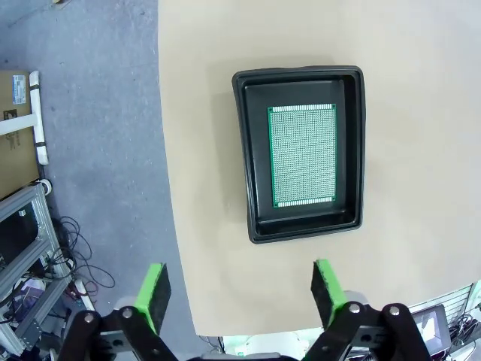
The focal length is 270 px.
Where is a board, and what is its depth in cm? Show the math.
Pixel: (302, 154)
Endpoints: (301, 105), (306, 204)
Apparent size = sqrt((306 - 301)^2 + (204 - 105)^2) = 99 px
Actual size ≈ 11.9 cm
Depth = focal length * actual size / apparent size = 270 * 11.9 / 99 = 32.5 cm
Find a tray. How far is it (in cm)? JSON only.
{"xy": [252, 161], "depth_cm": 29.5}
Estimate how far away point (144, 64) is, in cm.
105.4
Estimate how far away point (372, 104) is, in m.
0.289
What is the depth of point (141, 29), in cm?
100.0
